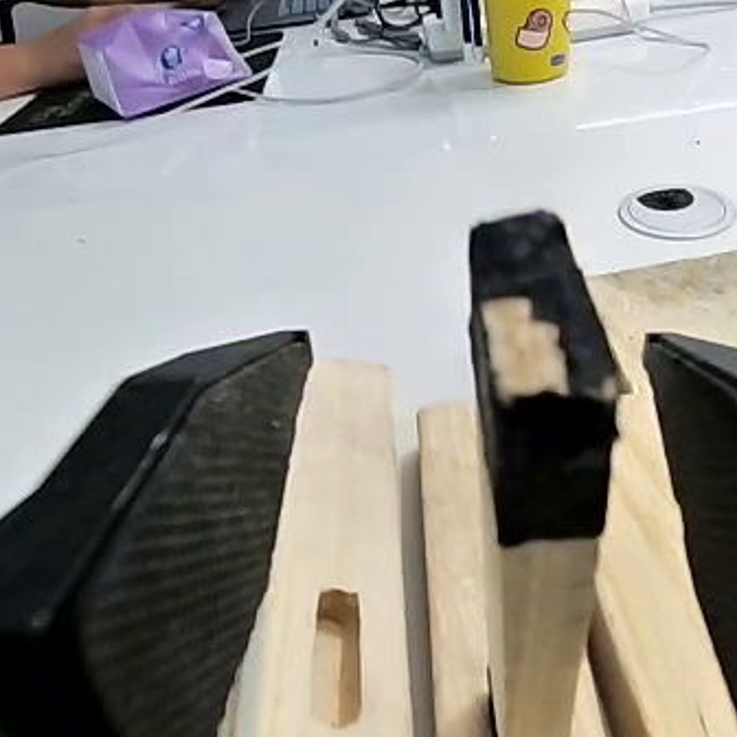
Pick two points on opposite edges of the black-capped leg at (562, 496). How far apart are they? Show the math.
Actual span ≈ 1.2 cm
Opposite edges: (490, 501), (608, 493)
Span in pixels = sqrt((608 - 490)^2 + (501 - 493)^2) = 118 px
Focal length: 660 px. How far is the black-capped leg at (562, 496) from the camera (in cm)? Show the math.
Depth = focal length * actual span / span in pixels = 660 * 1.2 / 118 = 6.7 cm
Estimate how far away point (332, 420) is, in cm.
21.2
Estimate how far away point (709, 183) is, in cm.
37.6
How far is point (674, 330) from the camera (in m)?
0.235
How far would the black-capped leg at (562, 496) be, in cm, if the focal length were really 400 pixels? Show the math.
Depth = focal length * actual span / span in pixels = 400 * 1.2 / 118 = 4.1 cm
